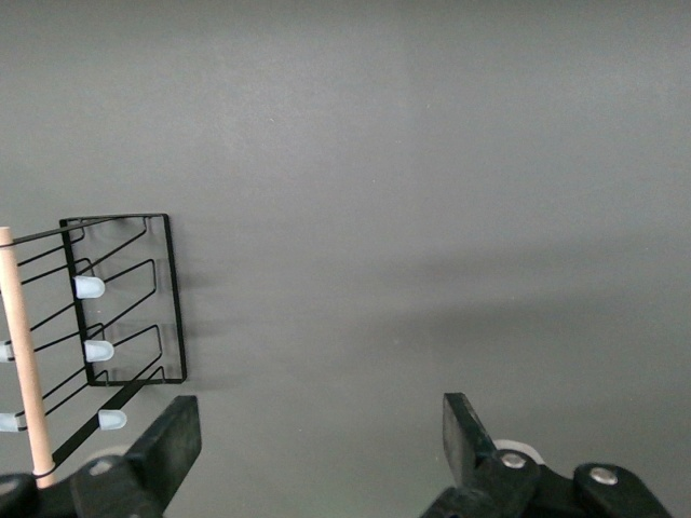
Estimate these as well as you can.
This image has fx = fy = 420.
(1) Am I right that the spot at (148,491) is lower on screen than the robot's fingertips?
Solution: yes
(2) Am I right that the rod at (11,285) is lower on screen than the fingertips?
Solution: no
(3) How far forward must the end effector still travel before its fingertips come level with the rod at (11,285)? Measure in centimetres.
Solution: 16.7 cm
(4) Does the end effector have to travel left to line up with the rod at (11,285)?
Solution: yes
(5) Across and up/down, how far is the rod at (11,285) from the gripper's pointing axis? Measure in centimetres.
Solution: left 25.7 cm / up 3.0 cm
